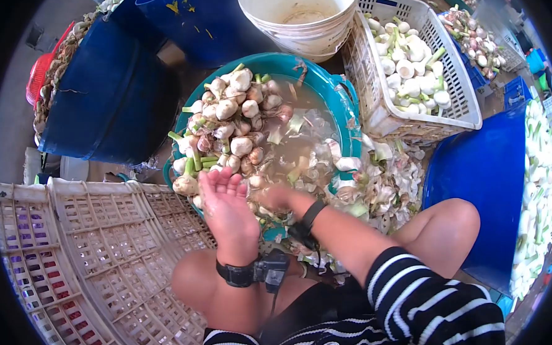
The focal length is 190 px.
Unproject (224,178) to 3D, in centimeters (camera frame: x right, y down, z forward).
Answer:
(-8.3, 1.0, 30.0)

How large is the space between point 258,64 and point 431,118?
52.0 cm

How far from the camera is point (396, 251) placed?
207 millimetres

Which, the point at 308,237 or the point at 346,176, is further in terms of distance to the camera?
the point at 346,176

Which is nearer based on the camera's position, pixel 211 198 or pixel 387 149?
pixel 211 198

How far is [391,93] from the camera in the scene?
1.673 feet

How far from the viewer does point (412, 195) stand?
0.560m

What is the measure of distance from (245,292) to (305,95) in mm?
550

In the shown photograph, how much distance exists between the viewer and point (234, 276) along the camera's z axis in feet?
0.724

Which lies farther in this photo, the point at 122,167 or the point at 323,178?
the point at 122,167

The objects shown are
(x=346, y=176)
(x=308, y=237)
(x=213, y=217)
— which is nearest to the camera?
(x=213, y=217)

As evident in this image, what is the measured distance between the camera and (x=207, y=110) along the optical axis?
0.450 m

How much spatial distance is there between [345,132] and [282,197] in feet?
0.886

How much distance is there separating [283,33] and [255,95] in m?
0.187

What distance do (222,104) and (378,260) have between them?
451mm

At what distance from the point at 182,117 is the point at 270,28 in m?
0.383

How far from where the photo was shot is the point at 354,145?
46.6 centimetres

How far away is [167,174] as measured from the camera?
504mm

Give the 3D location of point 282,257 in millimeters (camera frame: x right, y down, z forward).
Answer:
(8, 112, 233)

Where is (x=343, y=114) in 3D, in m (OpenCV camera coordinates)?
(0.188, -0.162, 0.491)

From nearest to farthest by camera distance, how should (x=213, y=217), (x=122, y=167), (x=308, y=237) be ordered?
1. (x=213, y=217)
2. (x=308, y=237)
3. (x=122, y=167)

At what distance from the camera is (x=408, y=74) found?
1.425ft

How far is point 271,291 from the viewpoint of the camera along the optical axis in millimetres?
242
